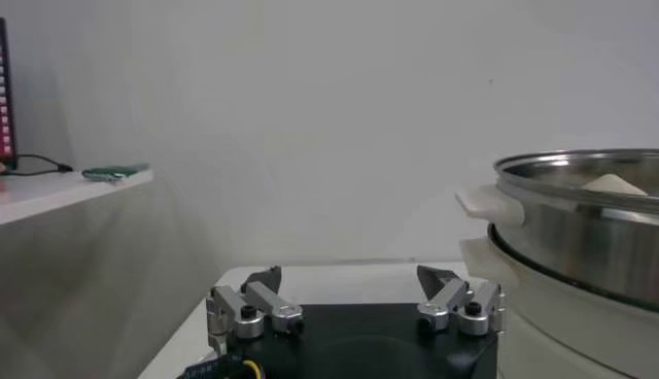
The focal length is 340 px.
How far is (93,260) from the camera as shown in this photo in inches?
27.98

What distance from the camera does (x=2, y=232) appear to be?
71.3 cm

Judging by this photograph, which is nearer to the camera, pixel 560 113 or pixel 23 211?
pixel 23 211

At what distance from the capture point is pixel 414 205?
633 millimetres

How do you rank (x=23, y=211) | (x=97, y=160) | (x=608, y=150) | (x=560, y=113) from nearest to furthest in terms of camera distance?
(x=23, y=211)
(x=608, y=150)
(x=560, y=113)
(x=97, y=160)

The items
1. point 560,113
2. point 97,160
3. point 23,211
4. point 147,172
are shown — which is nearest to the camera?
point 23,211

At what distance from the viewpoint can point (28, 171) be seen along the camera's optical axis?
658mm

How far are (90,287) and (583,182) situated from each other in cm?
90.7

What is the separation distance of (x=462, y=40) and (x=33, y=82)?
793 mm

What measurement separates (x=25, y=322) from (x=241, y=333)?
90.7 centimetres

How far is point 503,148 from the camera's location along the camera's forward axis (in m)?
0.601

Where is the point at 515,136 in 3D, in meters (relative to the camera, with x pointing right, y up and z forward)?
(0.327, 0.103, 0.595)

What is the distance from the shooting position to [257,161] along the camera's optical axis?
639mm

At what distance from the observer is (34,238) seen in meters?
0.710

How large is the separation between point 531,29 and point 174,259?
0.781 m

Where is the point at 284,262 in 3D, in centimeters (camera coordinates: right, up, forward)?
(-8.9, -13.3, 67.6)

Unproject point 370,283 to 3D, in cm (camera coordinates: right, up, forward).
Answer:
(6.8, -14.9, 57.1)

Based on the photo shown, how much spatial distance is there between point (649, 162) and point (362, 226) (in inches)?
16.27

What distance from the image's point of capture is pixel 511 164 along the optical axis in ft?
1.248

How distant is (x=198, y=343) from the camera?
0.444 m

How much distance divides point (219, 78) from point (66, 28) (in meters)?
0.297

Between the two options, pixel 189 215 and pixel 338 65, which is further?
pixel 189 215

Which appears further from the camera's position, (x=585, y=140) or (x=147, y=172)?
(x=585, y=140)
